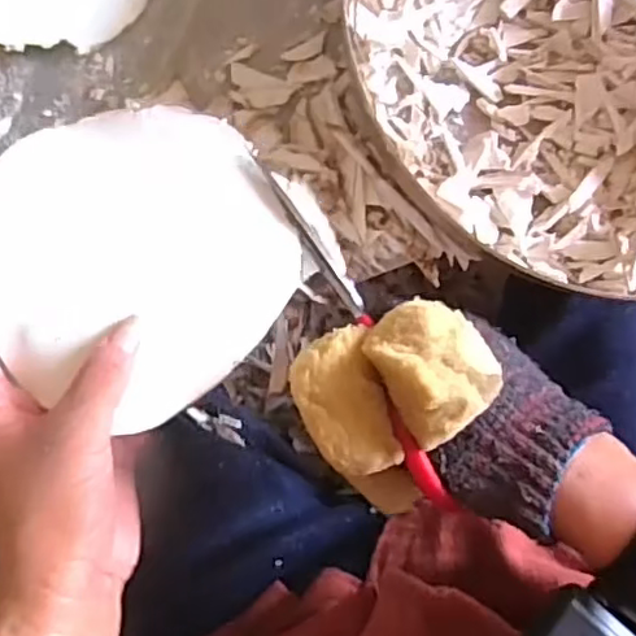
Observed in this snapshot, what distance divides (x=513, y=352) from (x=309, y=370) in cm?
10.4

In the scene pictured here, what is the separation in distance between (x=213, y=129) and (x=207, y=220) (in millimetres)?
45

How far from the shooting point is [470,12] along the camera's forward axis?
1.225 ft

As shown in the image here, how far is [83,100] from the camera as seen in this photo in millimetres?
421

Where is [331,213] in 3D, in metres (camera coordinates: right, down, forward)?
(0.008, -0.054, 0.376)

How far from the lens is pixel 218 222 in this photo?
0.353 metres

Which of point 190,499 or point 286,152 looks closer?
point 286,152

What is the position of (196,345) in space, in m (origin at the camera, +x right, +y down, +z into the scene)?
(-0.054, 0.012, 0.343)

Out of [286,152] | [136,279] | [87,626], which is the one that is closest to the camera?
[87,626]

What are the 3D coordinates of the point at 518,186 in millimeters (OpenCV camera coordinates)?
(102, -67, 364)

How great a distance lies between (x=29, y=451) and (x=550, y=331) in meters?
0.294

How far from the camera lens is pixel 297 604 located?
1.314ft

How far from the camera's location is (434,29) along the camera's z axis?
37.4 centimetres

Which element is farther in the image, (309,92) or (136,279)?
(309,92)

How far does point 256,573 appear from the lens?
1.452 ft

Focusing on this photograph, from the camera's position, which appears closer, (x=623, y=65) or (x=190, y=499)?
(x=623, y=65)

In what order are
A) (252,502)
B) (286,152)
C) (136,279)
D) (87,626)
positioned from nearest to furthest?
(87,626)
(136,279)
(286,152)
(252,502)

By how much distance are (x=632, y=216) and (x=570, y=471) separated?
14.2cm

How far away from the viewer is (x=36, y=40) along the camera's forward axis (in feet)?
1.341

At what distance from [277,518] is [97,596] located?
163mm

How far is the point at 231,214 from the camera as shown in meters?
0.353

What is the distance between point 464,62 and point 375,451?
209 mm

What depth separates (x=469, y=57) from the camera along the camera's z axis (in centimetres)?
37.7
